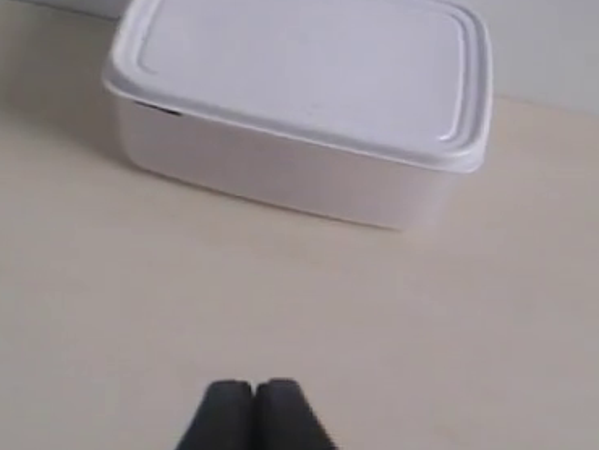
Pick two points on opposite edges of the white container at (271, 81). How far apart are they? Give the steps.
Physical size ~ 19.2 cm
Edge pixels: (113, 46), (488, 129)
Size in the image = sqrt((488 - 113)**2 + (129 - 46)**2) = 384 px
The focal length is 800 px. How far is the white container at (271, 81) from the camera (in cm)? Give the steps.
Distance = focal length * physical size / size in the image = 800 * 19.2 / 384 = 40.0 cm
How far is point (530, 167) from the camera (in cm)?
47.3
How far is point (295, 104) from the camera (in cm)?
39.2
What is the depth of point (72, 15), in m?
0.53
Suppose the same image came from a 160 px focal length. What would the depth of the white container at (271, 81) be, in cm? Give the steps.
Distance = focal length * physical size / size in the image = 160 * 19.2 / 384 = 8.0 cm
